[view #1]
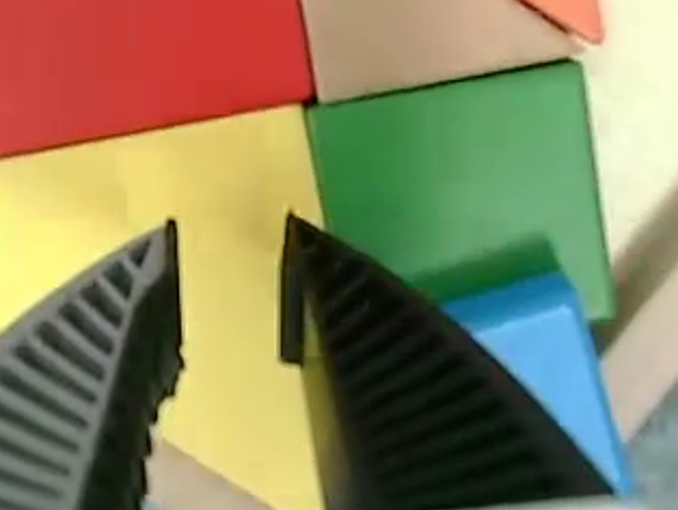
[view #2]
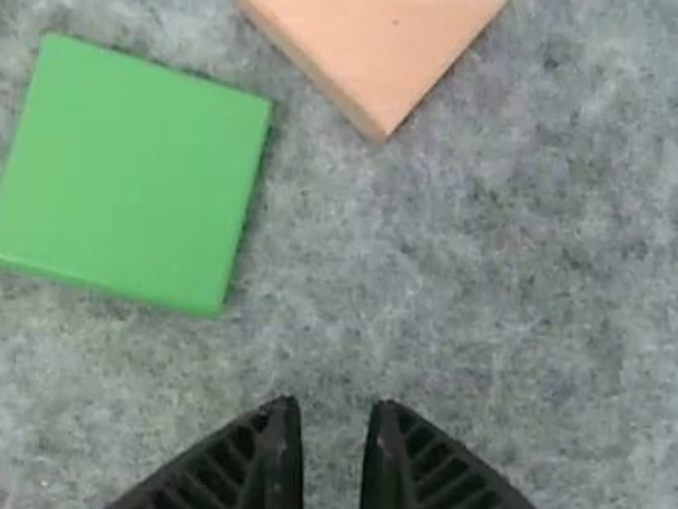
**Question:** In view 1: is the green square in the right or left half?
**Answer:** Right.

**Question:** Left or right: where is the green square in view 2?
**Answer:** Left.

